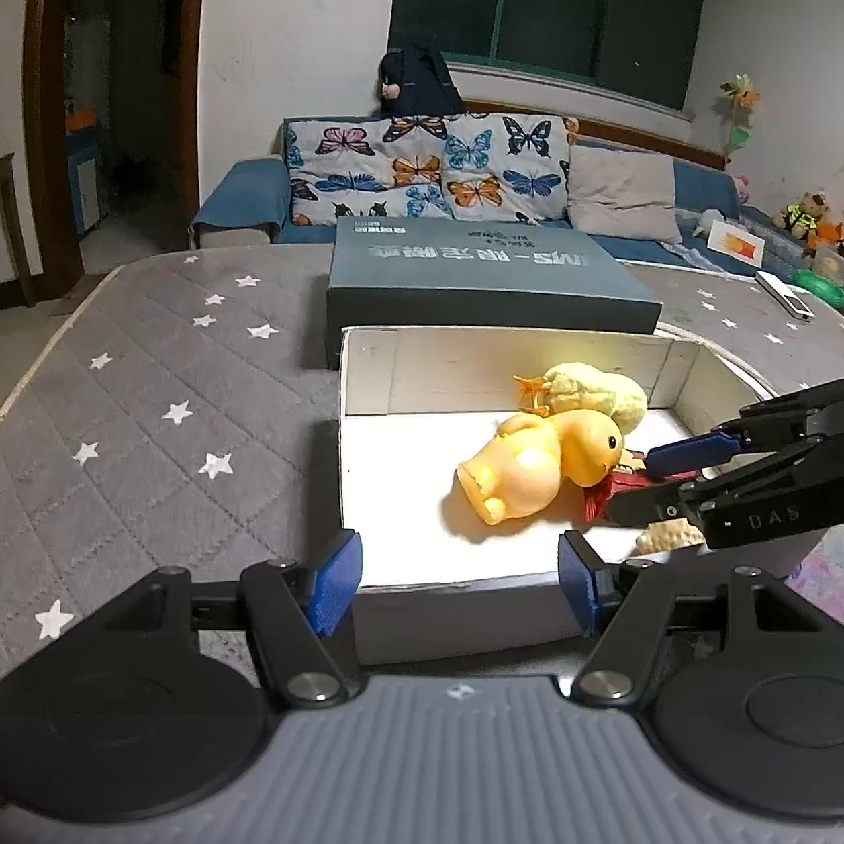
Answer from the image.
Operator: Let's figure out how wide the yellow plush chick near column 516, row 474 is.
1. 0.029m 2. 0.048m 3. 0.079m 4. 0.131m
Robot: 2
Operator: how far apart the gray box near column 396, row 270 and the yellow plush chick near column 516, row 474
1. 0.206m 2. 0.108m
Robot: 1
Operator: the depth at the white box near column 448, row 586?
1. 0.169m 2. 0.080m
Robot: 1
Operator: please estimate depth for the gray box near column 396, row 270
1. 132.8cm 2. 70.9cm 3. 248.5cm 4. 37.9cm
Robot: 4
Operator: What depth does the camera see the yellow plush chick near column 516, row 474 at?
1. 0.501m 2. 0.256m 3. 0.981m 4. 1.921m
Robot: 2
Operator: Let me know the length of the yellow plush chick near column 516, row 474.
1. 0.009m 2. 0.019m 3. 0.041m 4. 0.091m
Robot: 4
